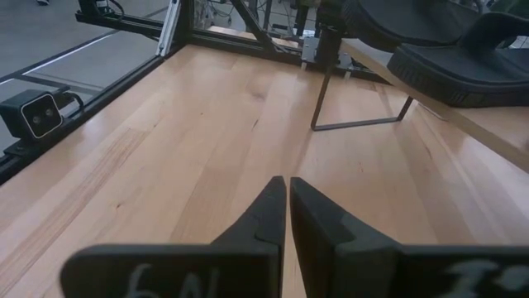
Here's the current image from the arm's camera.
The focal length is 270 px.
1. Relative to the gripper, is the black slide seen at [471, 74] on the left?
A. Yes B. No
B.
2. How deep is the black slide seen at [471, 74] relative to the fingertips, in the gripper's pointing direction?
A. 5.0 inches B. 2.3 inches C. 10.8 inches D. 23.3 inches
A.
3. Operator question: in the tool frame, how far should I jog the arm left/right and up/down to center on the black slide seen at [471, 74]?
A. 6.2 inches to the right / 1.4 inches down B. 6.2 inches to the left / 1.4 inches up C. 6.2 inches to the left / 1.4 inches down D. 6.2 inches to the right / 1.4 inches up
D.
